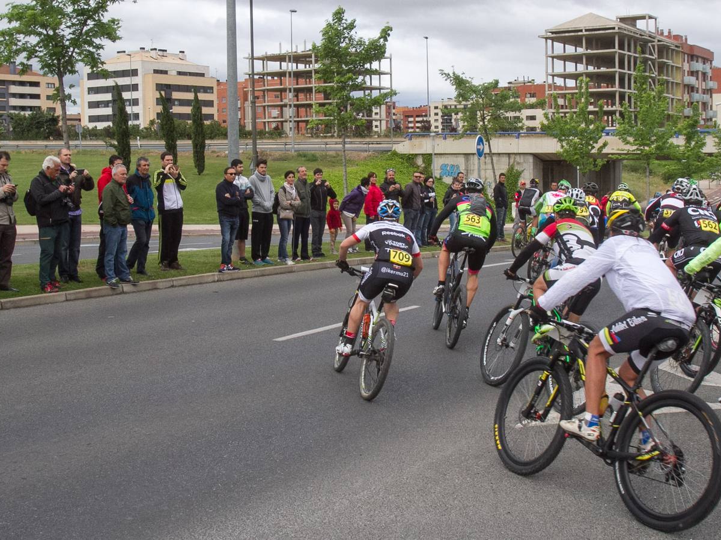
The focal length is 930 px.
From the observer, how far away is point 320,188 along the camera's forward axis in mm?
19813

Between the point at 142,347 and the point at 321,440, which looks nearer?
the point at 321,440

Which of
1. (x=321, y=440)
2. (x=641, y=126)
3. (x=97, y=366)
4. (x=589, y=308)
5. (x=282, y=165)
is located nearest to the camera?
(x=321, y=440)

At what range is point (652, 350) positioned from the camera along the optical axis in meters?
5.43

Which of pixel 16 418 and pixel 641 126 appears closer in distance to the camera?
pixel 16 418

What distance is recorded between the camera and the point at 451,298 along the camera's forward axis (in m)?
10.5

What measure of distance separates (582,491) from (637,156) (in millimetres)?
41770

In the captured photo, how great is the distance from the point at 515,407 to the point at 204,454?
216 centimetres

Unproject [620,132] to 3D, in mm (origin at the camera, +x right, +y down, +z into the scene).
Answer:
(12481, -6621, 44258)

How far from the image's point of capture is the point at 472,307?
13.5 metres

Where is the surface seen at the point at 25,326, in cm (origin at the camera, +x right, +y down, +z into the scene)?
(-417, 71, 1169)

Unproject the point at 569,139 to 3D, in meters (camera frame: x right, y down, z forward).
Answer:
(10.25, -6.39, 45.17)

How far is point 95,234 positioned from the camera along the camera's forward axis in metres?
26.0

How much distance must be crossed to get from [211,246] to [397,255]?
590 inches

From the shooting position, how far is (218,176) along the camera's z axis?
53408 mm

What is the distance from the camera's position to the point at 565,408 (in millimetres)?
5623

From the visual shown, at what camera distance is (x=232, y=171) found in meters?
16.7

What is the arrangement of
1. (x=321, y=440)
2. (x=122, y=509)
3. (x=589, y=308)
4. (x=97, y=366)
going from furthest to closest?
(x=589, y=308), (x=97, y=366), (x=321, y=440), (x=122, y=509)

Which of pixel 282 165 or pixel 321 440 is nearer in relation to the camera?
pixel 321 440

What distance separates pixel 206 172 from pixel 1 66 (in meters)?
17.5

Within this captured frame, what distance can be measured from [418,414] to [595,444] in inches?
94.9

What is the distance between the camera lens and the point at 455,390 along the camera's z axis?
8432 mm

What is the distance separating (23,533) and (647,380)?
5.43 metres
